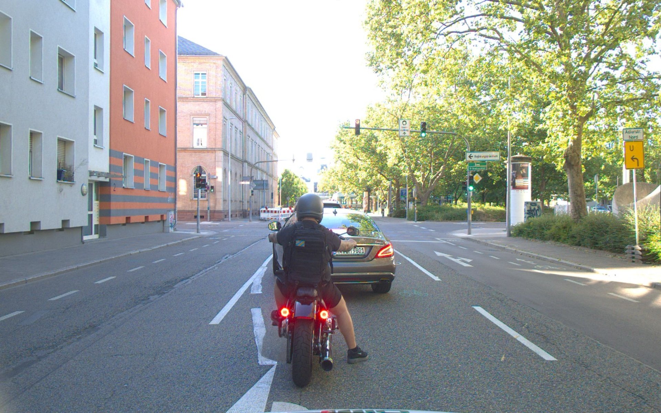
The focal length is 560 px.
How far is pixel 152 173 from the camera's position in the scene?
2702cm

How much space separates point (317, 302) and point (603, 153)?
2522cm

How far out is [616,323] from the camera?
7.51 metres

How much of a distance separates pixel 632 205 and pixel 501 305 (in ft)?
37.7

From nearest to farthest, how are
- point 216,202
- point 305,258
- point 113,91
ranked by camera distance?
point 305,258, point 113,91, point 216,202

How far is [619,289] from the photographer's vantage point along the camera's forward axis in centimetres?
1076

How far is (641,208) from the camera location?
17.6 m

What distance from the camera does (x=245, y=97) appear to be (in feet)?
199

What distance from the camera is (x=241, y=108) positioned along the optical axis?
5971 cm

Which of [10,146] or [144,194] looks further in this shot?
[144,194]

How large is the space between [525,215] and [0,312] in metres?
23.8

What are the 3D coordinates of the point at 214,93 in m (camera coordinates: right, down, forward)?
(-10.55, -9.08, 48.17)

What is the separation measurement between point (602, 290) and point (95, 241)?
1714cm

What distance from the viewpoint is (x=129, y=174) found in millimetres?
24439

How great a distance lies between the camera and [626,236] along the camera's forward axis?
1624 centimetres

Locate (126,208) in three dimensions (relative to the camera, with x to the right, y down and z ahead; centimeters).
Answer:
(-886, 21, 2349)

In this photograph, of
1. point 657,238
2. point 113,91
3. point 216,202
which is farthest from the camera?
point 216,202

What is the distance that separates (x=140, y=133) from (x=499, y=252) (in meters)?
16.4

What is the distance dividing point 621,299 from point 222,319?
268 inches

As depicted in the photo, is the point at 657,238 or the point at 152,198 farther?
the point at 152,198

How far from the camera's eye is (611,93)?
23575 mm

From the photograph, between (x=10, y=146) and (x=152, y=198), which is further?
(x=152, y=198)

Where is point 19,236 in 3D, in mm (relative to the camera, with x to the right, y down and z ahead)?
(-8882, 907, 15623)
